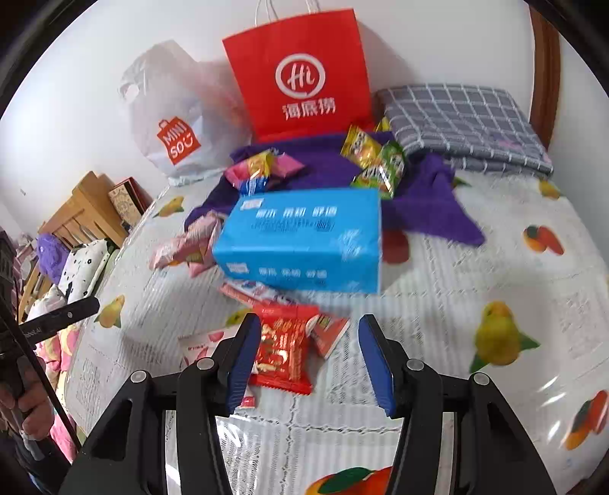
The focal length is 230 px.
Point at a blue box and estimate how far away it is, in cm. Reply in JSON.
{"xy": [316, 239], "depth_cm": 18.6}
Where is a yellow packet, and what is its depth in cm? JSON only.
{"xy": [360, 148], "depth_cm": 31.1}
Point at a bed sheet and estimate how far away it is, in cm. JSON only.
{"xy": [280, 446], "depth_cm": 13.6}
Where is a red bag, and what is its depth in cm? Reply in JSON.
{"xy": [301, 74], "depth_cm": 29.8}
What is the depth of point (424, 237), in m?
0.234
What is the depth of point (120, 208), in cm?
66.8
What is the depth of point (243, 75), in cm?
30.2
